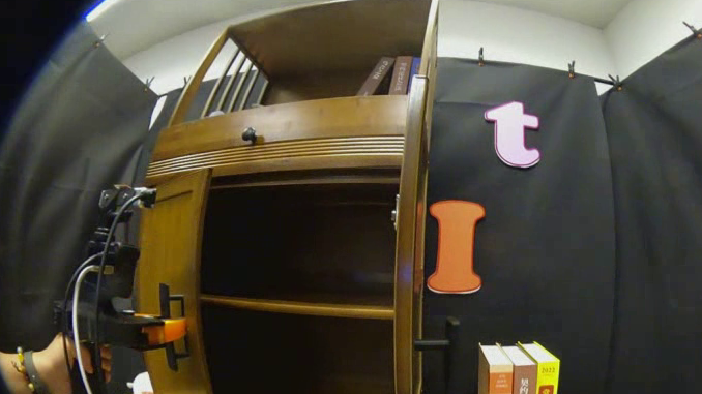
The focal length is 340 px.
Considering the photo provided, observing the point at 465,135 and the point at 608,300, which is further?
the point at 465,135

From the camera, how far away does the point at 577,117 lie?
280 millimetres

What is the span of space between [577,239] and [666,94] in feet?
0.646

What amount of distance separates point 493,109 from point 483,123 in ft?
0.079

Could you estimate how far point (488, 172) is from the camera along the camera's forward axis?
0.920 ft

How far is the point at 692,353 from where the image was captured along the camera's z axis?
11.5 cm

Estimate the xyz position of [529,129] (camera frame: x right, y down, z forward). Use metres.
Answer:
(0.165, -0.082, 0.285)

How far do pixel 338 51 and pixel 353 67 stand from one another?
2.7 cm

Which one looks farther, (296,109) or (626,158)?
(626,158)

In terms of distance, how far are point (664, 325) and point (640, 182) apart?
15.1cm

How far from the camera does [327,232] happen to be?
0.264 meters

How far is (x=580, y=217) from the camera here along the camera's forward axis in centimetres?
24.2

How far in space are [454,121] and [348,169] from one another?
200 millimetres

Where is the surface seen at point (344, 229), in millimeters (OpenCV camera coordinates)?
(-5, 28, 261)

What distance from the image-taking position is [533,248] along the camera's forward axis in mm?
246

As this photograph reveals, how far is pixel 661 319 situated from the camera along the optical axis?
15.7cm

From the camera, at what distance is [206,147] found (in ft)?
0.588

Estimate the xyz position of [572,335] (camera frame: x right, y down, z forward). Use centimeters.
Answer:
(18.2, 13.0, 20.9)

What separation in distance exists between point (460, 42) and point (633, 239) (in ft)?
1.356

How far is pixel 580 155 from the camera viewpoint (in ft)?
0.862

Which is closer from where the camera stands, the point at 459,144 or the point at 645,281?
the point at 645,281
